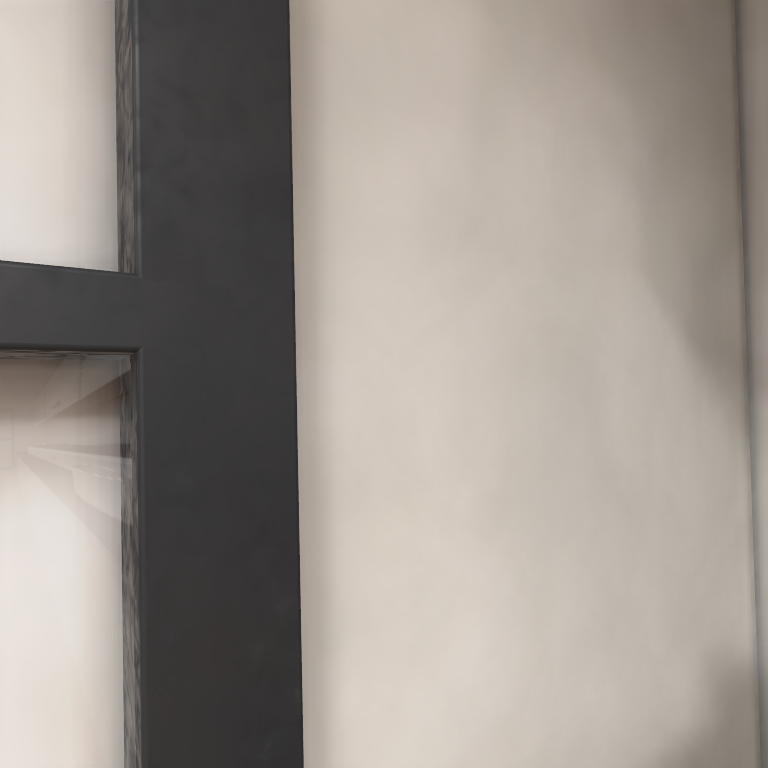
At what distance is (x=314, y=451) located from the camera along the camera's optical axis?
55.9 cm

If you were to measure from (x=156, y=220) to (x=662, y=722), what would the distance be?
1090mm

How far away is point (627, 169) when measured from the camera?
2.946 feet

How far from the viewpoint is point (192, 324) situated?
41.5 cm

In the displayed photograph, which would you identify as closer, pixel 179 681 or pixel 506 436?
pixel 179 681

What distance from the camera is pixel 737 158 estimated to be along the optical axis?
1130mm

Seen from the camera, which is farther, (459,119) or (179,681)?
(459,119)

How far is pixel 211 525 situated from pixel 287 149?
32.6 cm

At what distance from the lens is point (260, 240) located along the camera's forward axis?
0.448 m

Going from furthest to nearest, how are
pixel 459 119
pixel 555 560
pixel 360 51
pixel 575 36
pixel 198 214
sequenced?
pixel 575 36 → pixel 555 560 → pixel 459 119 → pixel 360 51 → pixel 198 214

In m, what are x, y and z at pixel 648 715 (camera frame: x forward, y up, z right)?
(0.888, -0.557, 0.445)

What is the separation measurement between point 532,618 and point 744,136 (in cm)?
110.0

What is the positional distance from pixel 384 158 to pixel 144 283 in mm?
343

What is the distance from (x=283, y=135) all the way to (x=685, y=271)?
33.29 inches

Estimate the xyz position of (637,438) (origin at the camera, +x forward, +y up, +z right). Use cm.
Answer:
(89.3, -9.2, 42.8)

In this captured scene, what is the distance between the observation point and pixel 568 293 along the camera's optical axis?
0.801 m

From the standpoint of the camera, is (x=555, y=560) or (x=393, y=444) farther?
(x=555, y=560)

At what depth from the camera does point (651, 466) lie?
91.4 centimetres

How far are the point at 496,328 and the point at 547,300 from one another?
11.6cm

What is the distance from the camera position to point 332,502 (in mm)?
569

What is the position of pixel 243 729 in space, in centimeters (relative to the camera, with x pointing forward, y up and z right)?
(42.9, -28.1, -11.4)

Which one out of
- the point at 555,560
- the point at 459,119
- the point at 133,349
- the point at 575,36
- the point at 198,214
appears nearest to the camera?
the point at 133,349

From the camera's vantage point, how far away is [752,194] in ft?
3.676
